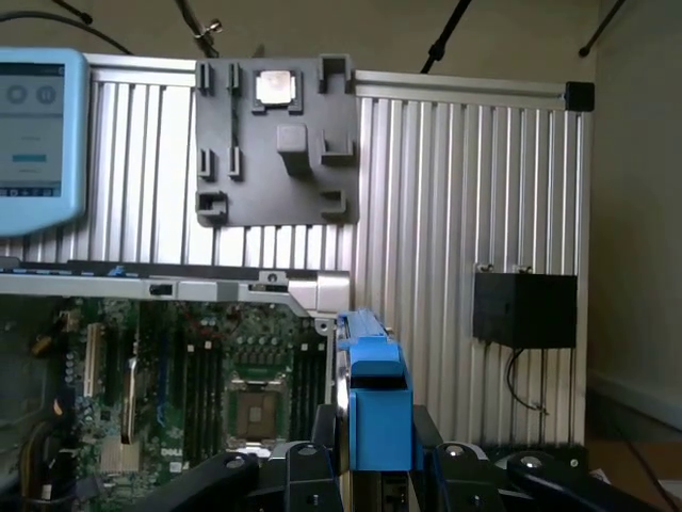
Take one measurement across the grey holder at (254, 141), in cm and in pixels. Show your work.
Physical size ≈ 21.6 cm
Edges: (274, 59), (278, 224)
Apparent size = √((278 − 274)² + (224 − 59)²) = 165 px
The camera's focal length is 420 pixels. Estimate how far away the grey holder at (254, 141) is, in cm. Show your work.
Distance from the camera = focal length × physical size / apparent size = 420 × 21.6 / 165 = 55.0 cm
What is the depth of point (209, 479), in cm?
8.9
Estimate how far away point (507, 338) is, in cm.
46.0
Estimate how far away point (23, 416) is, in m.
0.44
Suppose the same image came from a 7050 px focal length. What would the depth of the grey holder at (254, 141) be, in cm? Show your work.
Distance from the camera = focal length × physical size / apparent size = 7050 × 21.6 / 165 = 922.9 cm
